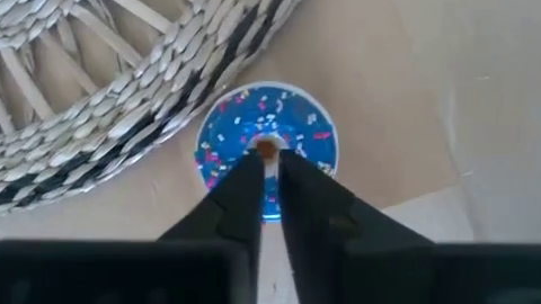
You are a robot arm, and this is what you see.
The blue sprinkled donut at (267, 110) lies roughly 1.9 centimetres from the fingertips.
